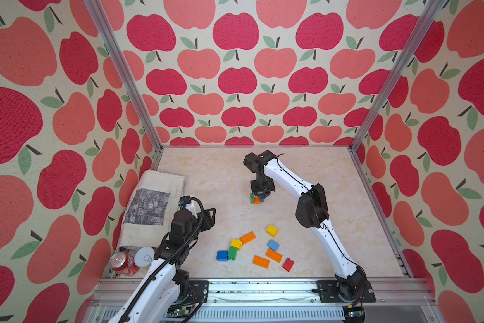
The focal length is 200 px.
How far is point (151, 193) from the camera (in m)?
0.95
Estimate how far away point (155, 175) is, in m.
1.00
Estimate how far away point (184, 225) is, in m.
0.63
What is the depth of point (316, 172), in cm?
112.0
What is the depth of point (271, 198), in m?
1.01
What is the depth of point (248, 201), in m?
1.00
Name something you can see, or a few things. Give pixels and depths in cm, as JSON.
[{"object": "orange lego plate", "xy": [271, 254], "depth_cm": 83.4}, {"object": "blue lego brick", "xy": [221, 256], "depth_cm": 81.4}, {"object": "orange lego plate", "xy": [249, 237], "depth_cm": 88.0}, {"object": "yellow lego brick", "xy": [237, 243], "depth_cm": 84.4}, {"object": "red soda can", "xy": [127, 263], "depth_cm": 73.0}, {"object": "folded beige printed cloth", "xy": [152, 202], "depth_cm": 92.7}]
